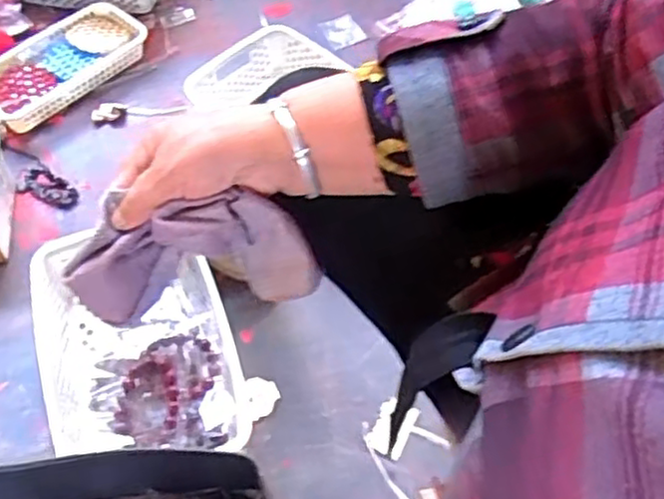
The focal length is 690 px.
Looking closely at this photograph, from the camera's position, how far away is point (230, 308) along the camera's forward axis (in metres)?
0.85

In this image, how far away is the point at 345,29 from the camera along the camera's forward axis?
3.753 ft

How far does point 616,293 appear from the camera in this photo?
24.6cm

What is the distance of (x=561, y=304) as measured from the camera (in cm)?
26.9

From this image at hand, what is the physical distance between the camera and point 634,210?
0.26 meters

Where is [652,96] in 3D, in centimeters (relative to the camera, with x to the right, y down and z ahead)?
(14.4, -7.1, 33.7)

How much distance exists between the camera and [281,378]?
2.697ft

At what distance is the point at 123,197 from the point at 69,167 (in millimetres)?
590

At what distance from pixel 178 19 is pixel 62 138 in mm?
317

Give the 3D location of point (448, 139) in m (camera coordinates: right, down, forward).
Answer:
(0.061, -0.061, 0.387)

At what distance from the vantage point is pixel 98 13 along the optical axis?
1.08 meters

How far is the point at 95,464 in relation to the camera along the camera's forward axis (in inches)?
22.78

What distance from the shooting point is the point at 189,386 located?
2.447 feet

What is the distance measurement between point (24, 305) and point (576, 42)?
0.73 m

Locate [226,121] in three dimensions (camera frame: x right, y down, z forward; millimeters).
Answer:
(-63, -76, 399)

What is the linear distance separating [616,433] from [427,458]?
0.55 metres
